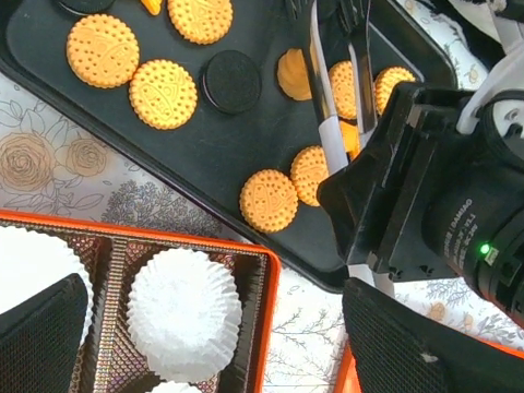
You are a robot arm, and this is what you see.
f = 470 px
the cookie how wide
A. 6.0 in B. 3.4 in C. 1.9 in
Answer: C
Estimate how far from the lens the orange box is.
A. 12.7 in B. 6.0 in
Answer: A
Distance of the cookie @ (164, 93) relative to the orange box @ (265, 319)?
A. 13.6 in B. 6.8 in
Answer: B
